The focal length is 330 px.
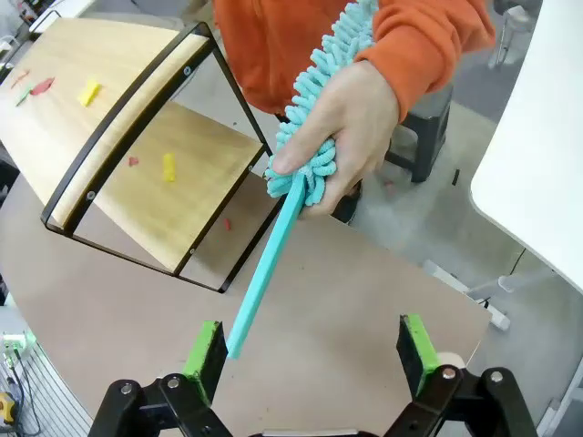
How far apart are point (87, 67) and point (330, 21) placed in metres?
0.37

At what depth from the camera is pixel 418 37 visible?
0.747ft

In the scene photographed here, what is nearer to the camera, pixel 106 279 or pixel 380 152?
pixel 380 152

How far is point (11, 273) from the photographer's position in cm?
65.7

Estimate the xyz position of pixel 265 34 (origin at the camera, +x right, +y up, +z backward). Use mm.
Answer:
(-44, 344, -518)

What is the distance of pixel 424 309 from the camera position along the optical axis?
0.46 meters

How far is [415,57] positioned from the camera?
0.749 ft

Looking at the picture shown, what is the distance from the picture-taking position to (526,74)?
546mm

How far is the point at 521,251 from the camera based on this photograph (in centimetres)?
123.2

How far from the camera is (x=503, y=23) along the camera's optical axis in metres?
1.33

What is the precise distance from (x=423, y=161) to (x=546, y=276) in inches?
30.98

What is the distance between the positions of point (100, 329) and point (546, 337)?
1588 mm

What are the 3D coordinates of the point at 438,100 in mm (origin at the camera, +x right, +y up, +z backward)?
(546, 462, -1061)

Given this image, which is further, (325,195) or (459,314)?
(459,314)

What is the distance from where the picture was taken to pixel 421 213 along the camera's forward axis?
1384 millimetres

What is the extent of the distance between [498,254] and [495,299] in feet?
0.71
